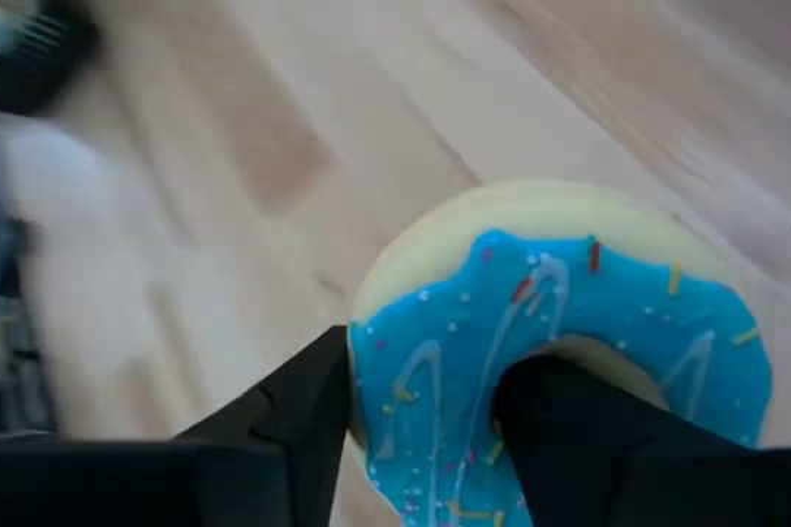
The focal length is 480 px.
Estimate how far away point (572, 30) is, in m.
0.178
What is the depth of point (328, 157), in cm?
22.1
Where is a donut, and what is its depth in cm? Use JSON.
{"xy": [544, 265], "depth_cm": 7.4}
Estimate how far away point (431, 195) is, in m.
0.193
